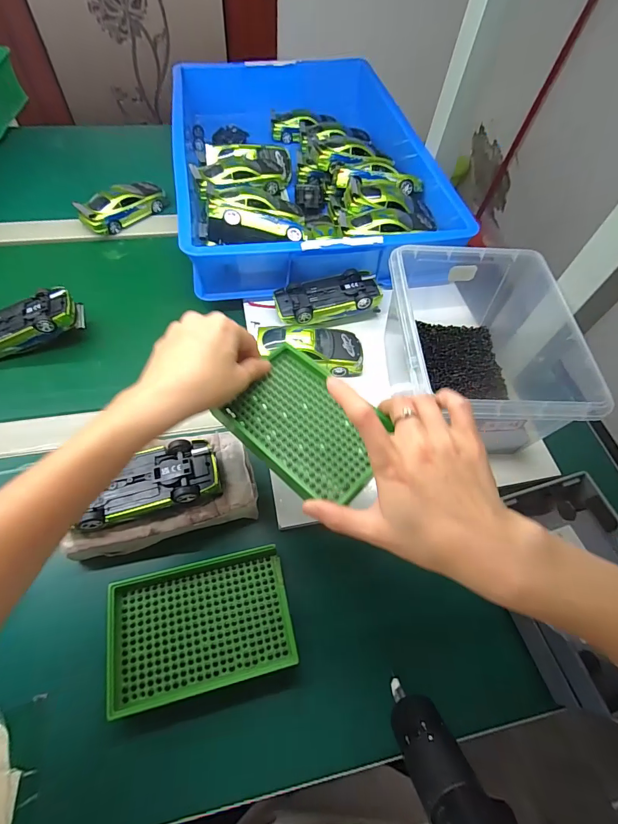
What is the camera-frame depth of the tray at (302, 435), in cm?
30.7
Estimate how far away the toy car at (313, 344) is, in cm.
43.5
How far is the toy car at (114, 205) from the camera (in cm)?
56.8
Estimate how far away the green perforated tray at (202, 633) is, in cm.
30.3
